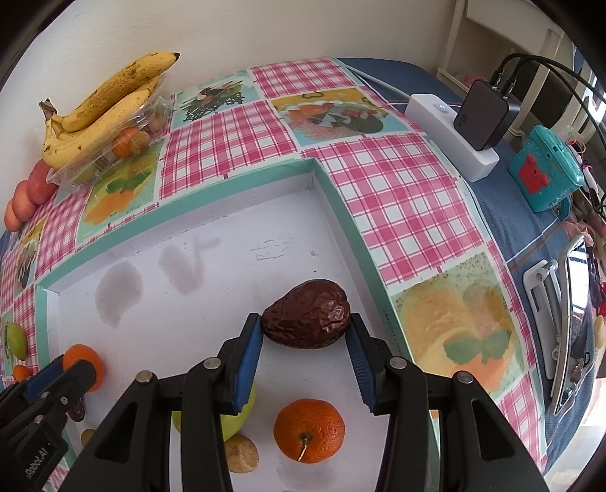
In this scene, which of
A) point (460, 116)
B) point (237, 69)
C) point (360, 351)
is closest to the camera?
point (360, 351)

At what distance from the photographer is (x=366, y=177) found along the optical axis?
0.547 ft

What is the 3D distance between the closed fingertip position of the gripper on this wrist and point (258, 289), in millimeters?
35

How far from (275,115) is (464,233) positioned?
0.694 feet

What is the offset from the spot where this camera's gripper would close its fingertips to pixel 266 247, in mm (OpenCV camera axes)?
(-24, -45, 19)

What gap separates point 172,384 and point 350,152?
19.3 cm

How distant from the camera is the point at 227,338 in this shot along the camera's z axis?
12.8 cm

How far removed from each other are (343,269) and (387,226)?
0.05 metres

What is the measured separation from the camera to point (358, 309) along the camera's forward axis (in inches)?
5.23

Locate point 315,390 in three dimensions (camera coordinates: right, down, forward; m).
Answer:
(0.008, 0.074, 0.117)

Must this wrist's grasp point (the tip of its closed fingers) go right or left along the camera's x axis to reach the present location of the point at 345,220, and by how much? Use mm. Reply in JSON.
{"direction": "right", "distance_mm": 24}

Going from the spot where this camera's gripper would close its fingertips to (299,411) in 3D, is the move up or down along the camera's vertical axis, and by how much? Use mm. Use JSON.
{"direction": "down", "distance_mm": 35}

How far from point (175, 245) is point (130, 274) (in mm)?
47

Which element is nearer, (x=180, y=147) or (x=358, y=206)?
(x=358, y=206)

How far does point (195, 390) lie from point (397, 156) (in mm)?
208

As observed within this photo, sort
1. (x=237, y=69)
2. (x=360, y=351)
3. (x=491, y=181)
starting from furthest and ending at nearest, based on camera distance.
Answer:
(x=237, y=69) > (x=491, y=181) > (x=360, y=351)

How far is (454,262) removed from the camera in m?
0.15

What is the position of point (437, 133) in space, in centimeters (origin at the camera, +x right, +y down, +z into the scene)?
(13.9, -13.0, 18.3)

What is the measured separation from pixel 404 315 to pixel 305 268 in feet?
0.23

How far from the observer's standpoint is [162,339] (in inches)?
5.01

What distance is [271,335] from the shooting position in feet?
0.36

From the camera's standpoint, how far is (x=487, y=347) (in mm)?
121

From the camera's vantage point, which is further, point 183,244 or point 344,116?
point 344,116

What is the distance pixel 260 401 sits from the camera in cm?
11.5

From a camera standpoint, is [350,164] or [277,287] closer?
[277,287]

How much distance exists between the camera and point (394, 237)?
15.3 cm

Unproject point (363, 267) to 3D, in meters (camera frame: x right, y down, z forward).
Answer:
(0.034, 0.004, 0.124)
